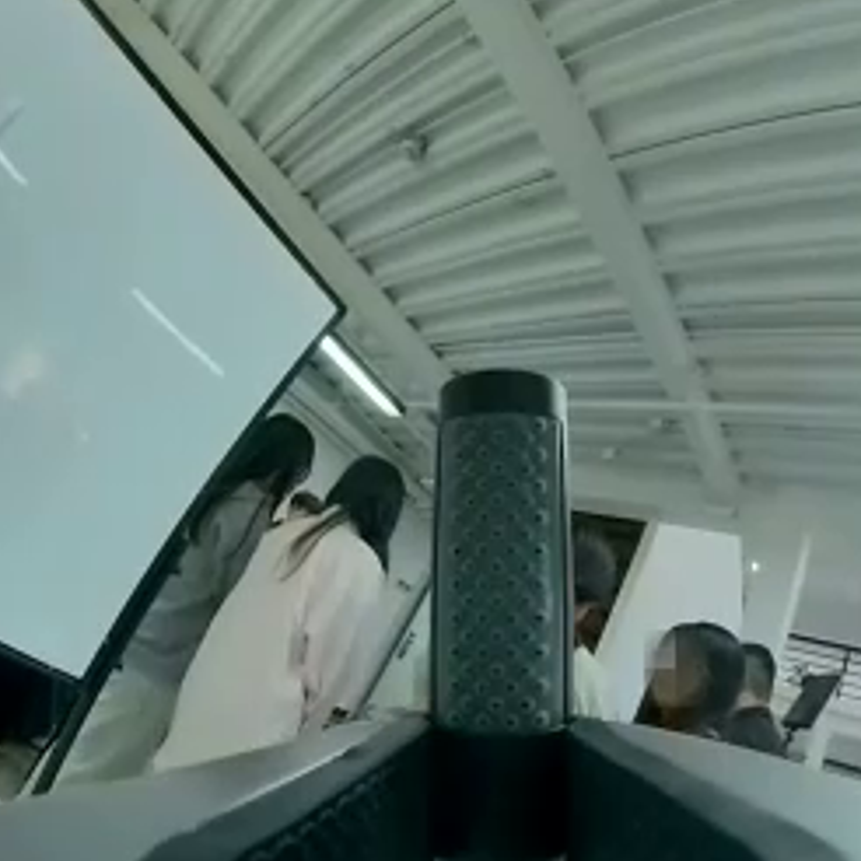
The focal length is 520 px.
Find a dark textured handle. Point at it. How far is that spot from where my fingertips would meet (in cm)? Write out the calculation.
Where the fingertips would meet: pixel (469, 712), depth ~ 10.7 cm
Dark textured handle: pixel (498, 582), depth ~ 9.7 cm
Ahead = object depth - fingertip depth = 9.7 - 10.7 = -1.0 cm
Right of the fingertips ~ 0.6 cm
Down from the fingertips ~ -3.1 cm
Distance = sqrt(ahead**2 + right**2 + down**2) = sqrt((-1.0)**2 + 0.6**2 + (-3.1)**2) = 3.3 cm
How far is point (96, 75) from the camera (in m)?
0.60
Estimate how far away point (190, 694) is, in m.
1.02
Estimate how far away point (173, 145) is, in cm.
73.4
